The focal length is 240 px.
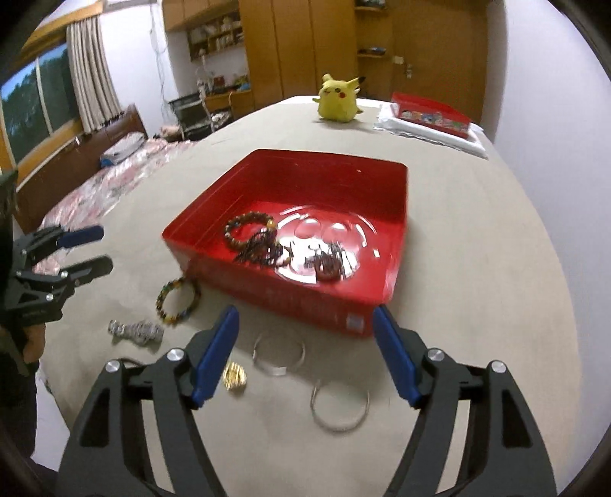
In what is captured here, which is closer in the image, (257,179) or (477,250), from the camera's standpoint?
(477,250)

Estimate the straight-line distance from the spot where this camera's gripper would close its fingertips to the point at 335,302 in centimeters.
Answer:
4.8

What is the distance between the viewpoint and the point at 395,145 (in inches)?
20.16

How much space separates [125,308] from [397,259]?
0.33m

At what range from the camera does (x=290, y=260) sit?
0.916 ft

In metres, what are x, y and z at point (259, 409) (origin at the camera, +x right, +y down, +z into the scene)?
(-0.040, 0.134, 0.163)

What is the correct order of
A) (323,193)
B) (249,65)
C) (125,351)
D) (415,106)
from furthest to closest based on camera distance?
1. (249,65)
2. (415,106)
3. (323,193)
4. (125,351)

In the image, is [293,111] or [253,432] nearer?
[253,432]

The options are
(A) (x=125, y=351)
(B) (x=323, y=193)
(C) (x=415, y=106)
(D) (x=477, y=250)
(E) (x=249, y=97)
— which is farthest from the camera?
(E) (x=249, y=97)

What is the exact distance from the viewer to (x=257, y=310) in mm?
234

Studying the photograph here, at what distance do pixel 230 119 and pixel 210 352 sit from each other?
2.77m

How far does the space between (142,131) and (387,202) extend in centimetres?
288.8

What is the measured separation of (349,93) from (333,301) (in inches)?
25.98

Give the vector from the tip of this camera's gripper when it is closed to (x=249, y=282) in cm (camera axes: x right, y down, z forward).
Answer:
(-5.2, -0.8, 7.6)

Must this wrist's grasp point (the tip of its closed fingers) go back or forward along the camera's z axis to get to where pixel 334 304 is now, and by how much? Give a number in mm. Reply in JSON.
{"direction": "forward", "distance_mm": 46}

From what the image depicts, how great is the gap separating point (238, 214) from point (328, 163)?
0.16 m

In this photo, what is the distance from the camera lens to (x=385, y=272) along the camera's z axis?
0.25 metres

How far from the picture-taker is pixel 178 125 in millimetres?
2102

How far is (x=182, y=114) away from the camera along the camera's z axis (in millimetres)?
1971

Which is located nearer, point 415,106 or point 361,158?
point 361,158

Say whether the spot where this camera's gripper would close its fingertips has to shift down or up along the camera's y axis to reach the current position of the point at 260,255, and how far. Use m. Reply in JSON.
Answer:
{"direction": "up", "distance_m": 0.031}

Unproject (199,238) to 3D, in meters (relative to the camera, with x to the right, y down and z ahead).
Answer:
(-0.145, -0.016, 0.295)

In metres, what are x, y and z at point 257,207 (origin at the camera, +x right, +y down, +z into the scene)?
(-0.077, -0.069, 0.361)

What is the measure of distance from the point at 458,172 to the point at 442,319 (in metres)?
0.37

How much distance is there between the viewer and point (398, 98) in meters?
0.69

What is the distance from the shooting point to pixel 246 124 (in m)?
0.74

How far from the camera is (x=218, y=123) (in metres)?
2.11
